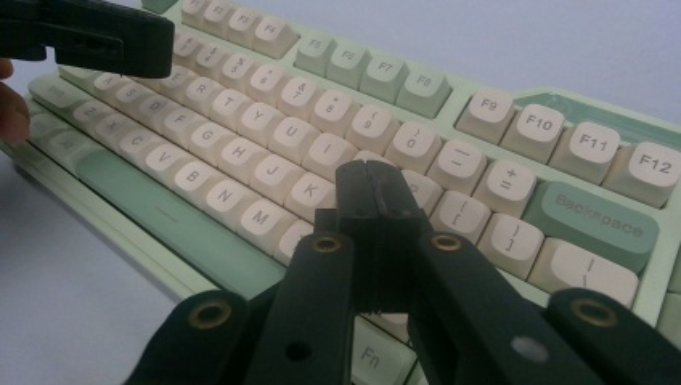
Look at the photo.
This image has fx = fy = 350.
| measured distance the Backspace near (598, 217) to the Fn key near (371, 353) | 8.4 cm |
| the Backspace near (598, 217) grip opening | 1.7 cm |
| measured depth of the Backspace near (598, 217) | 11.1 cm |
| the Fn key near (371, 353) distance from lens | 10.4 cm |
